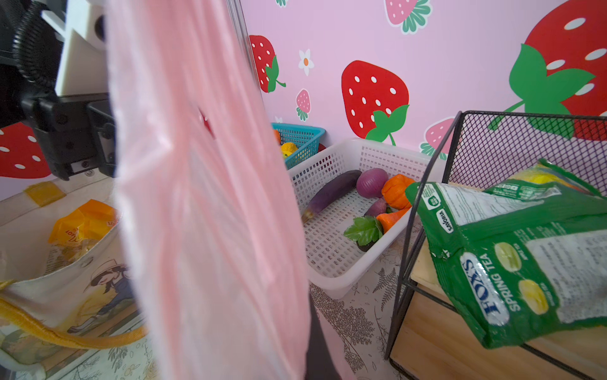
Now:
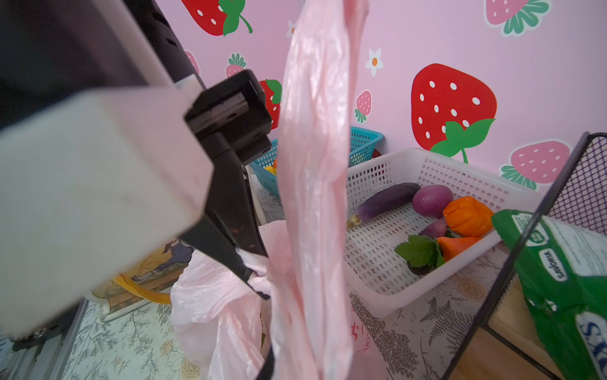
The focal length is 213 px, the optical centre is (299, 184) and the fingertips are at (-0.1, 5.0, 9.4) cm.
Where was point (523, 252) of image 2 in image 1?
[427, 215]
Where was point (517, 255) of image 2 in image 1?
[424, 219]
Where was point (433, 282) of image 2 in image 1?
[375, 254]
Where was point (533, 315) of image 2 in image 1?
[435, 264]
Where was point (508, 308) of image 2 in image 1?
[421, 263]
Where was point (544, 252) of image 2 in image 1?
[439, 212]
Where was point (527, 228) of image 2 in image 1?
[427, 195]
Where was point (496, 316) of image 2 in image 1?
[412, 272]
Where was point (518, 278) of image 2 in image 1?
[426, 237]
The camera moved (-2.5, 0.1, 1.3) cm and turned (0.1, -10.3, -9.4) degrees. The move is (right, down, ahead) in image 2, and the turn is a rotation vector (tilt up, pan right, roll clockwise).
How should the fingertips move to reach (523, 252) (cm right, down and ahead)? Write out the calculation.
In image 1: (427, 215)
Lens distortion: small
With the camera's turn undone = (427, 215) rotated by (-0.1, 10.3, 9.4) degrees = (478, 246)
Disparity in x = 478 - 523 = -45 px
Pixels from centre = 478 - 299 = 179 px
Depth = (focal length · move right - pixels from centre · move ahead) / disparity = (213 · (-2.5) - 179 · 1.3) / (-45) = (-532.5 - 232.7) / (-45) = -765.2 / (-45) = 17.0 cm
Right of the camera ≈ 17.9 cm
Down from the camera ≈ 5.1 cm
From the fingertips = (right, down, depth) - fingertips = (17.9, 5.1, 17.0) - (-0.1, 5.0, 9.4) = (18.0, 0.1, 7.6) cm
Between the fingers? no
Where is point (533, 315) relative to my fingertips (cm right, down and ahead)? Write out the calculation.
In image 1: (435, 264)
Lens distortion: small
With the camera's turn undone = (435, 264) rotated by (-0.1, 10.3, 9.4) degrees = (478, 303)
Disparity in x = 478 - 533 = -55 px
Pixels from centre = 478 - 299 = 179 px
Depth = (focal length · move right - pixels from centre · move ahead) / disparity = (213 · (-2.5) - 179 · 1.3) / (-55) = (-532.5 - 232.7) / (-55) = -765.2 / (-55) = 13.9 cm
Right of the camera ≈ 15.4 cm
Down from the camera ≈ 8.0 cm
From the fingertips = (right, down, depth) - fingertips = (15.4, 8.0, 13.9) - (-0.1, 5.0, 9.4) = (15.5, 3.0, 4.5) cm
Between the fingers? no
